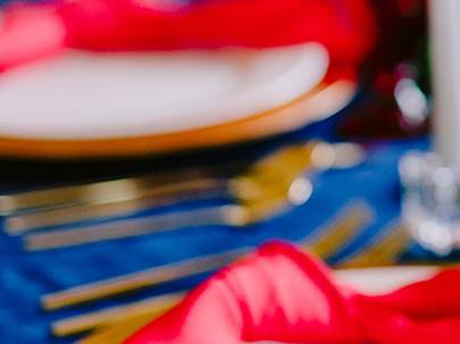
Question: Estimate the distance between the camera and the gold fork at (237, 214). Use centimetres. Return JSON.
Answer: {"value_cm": 119.4}

